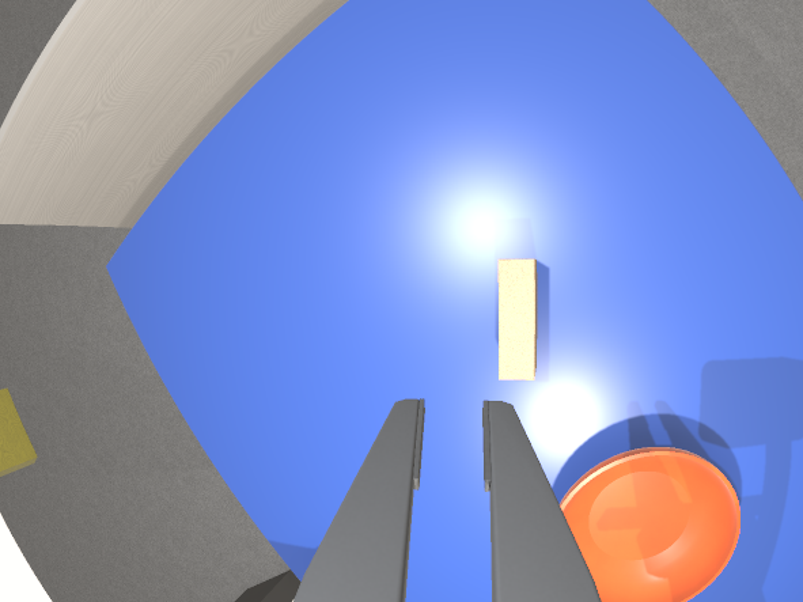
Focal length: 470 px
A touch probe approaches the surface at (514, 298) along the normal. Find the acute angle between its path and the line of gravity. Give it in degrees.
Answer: approximately 0 degrees
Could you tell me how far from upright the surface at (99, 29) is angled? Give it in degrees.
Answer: approximately 0 degrees
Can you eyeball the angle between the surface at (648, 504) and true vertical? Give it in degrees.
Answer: approximately 90 degrees
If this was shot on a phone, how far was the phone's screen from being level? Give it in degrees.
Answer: approximately 19 degrees
